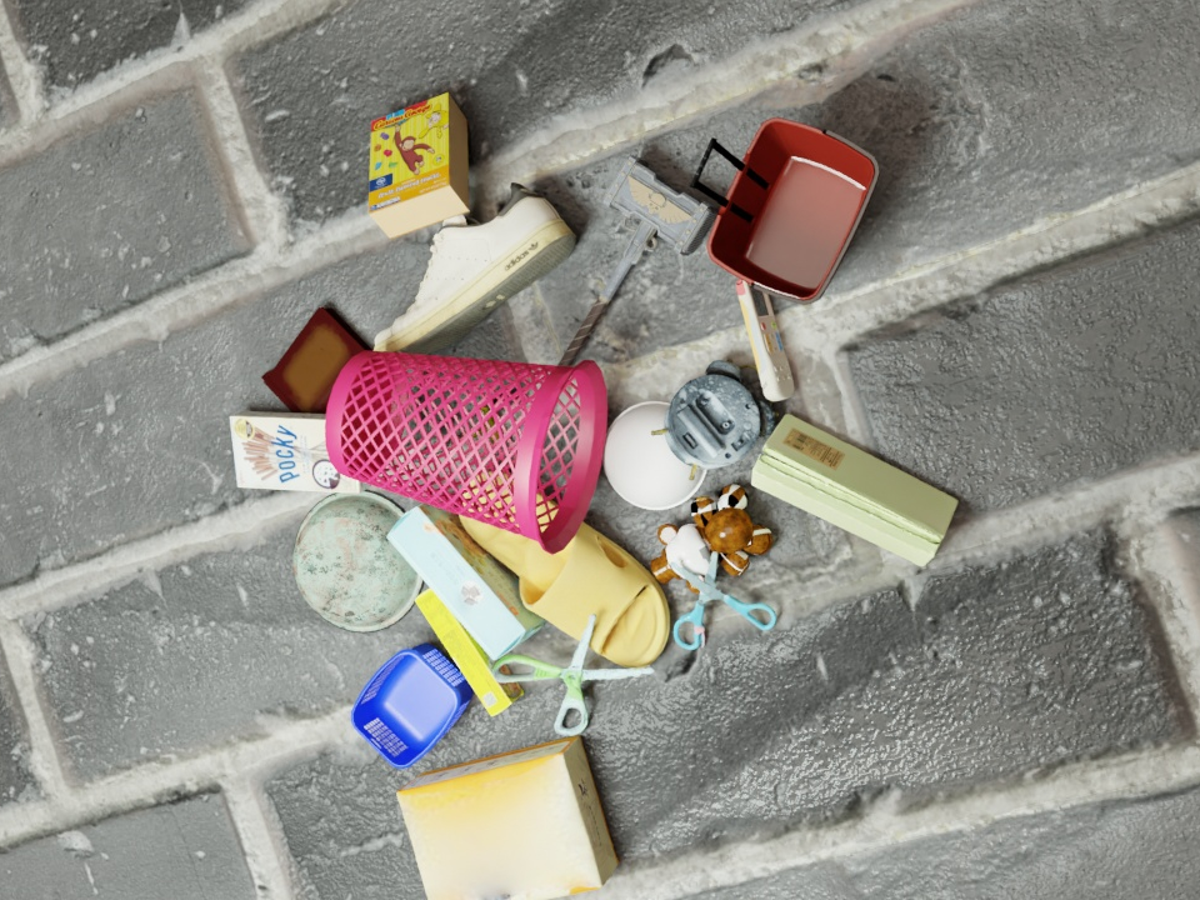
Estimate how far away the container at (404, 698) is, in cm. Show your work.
Edge pixels: (452, 660), (369, 743)
True size ~ 12.4 cm
Size in pixels = sqrt((452 - 369)**2 + (743 - 660)**2) = 117 px
Focal length ~ 1150 px
Distance = focal length * true size / size in pixels = 1150 * 12.4 / 117 = 121.9 cm
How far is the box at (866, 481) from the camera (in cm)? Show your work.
Edge pixels: (762, 446), (945, 536)
True size ~ 19.3 cm
Size in pixels = sqrt((945 - 762)**2 + (536 - 446)**2) = 204 px
Distance = focal length * true size / size in pixels = 1150 * 19.3 / 204 = 108.8 cm
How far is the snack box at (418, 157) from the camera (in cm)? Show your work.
Edge pixels: (419, 102), (418, 230)
True size ~ 12.8 cm
Size in pixels = sqrt((419 - 418)**2 + (230 - 102)**2) = 128 px
Distance = focal length * true size / size in pixels = 1150 * 12.8 / 128 = 115.0 cm
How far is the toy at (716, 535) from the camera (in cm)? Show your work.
Edge pixels: (655, 576), (750, 515)
True size ~ 11.1 cm
Size in pixels = sqrt((750 - 655)**2 + (576 - 515)**2) = 113 px
Distance = focal length * true size / size in pixels = 1150 * 11.1 / 113 = 113.0 cm
